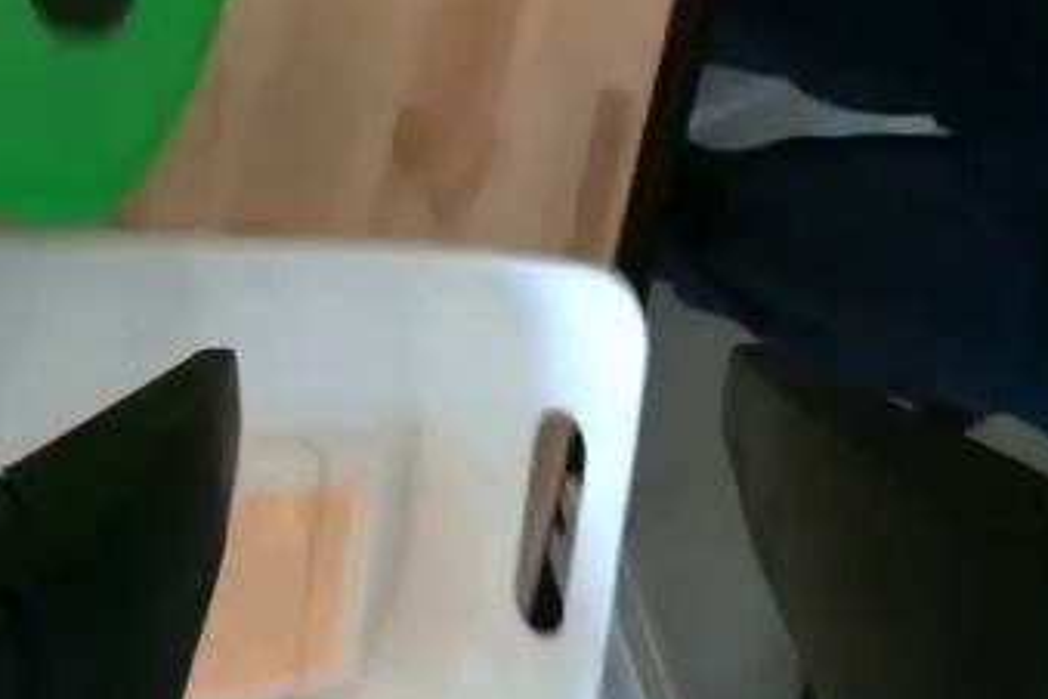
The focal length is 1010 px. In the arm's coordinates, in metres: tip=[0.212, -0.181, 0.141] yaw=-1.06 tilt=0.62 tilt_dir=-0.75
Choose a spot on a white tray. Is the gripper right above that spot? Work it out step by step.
White tray: pixel (425, 326)
Going straight down, the gripper lands at: (80, 201)
Error right in the image ≈ 0.079 m
Error up in the image ≈ -0.037 m
Image right, in the arm's axes = (cos(yaw), sin(yaw)) = (cos(-1.06), sin(-1.06)) = (0.489, -0.872)
Image up, in the arm's axes = (-sin(yaw), cos(yaw)) = (0.872, 0.489)
Move = error right × image right + error up × image up = 0.079 × (0.489, -0.872) + (-0.037) × (0.872, 0.489) = (0.006, -0.087) m
New position = tip + move = (0.212, -0.181) + (0.006, -0.087) = (0.218, -0.268) m
Length of the move = √(0.006² + (-0.087)²) = 0.087 m
Lined up (within 0.02 m)? 0.087 ≥ 0.02, so no
